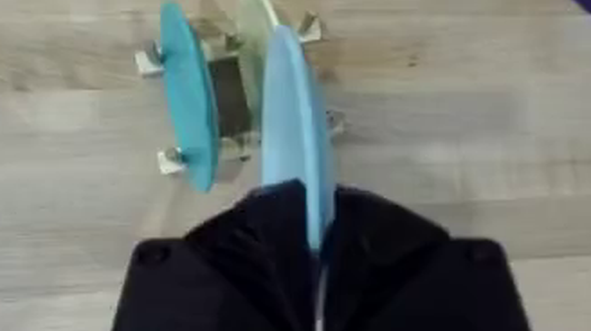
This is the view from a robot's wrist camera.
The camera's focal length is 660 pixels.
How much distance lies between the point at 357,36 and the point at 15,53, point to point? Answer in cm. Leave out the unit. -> 23.4
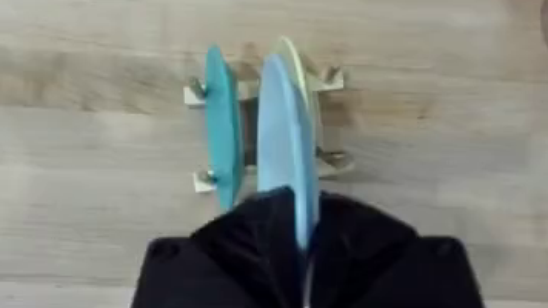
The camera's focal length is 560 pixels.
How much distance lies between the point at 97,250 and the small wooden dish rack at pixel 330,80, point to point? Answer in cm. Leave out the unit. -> 22.7
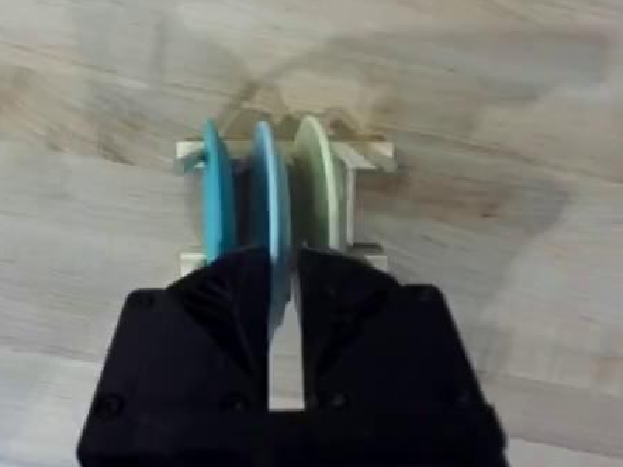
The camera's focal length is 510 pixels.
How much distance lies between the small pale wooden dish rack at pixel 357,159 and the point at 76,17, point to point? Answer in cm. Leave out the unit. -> 18.4
